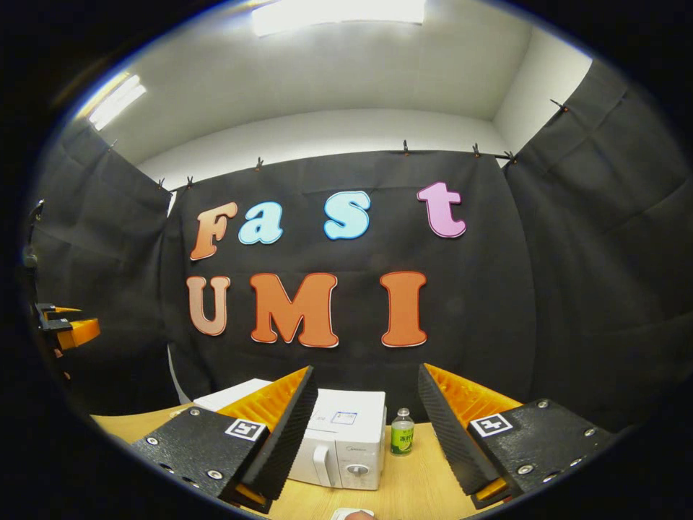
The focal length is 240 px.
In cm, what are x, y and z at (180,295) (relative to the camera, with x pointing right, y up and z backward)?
(-78.6, -17.8, -86.5)

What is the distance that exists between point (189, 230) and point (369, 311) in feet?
3.16

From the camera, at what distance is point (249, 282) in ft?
2.71

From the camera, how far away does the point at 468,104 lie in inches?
55.76

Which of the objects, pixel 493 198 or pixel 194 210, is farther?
pixel 194 210

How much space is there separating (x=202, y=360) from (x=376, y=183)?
116.5 cm

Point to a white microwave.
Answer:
(341, 440)

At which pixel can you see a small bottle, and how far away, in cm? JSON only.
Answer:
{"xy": [402, 435], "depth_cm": 39.7}

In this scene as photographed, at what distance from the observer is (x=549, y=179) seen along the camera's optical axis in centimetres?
56.3

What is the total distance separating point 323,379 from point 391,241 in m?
0.59

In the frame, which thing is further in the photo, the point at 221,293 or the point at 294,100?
the point at 294,100

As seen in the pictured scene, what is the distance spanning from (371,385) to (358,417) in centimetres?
31.7

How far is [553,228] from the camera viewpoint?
57.1 centimetres

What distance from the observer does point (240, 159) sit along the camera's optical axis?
162.9cm

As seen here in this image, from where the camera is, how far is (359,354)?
687 millimetres

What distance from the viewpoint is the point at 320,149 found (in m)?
1.60

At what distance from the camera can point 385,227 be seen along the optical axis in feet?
2.61

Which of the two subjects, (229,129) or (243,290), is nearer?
(243,290)

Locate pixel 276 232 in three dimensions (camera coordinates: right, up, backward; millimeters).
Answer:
(-270, 119, -861)
